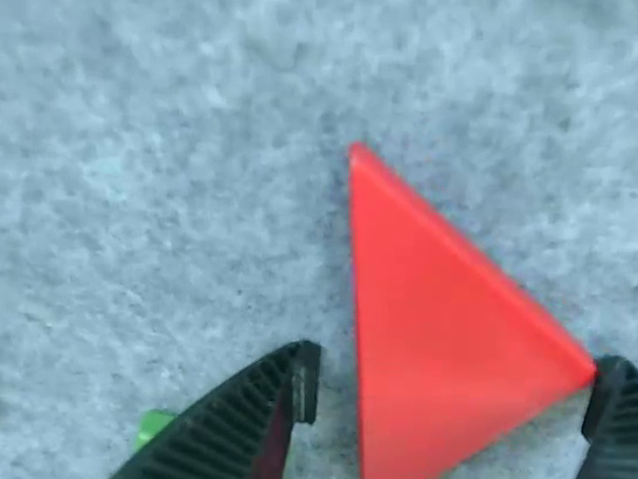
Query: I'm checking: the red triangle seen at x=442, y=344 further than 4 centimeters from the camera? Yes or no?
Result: yes
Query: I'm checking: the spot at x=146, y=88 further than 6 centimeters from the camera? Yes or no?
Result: yes
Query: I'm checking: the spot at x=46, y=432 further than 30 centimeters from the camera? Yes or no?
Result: no
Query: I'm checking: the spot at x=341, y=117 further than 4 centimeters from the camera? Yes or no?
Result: yes
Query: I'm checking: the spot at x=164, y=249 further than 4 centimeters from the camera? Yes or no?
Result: yes
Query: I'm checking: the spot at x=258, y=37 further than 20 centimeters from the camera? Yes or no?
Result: no
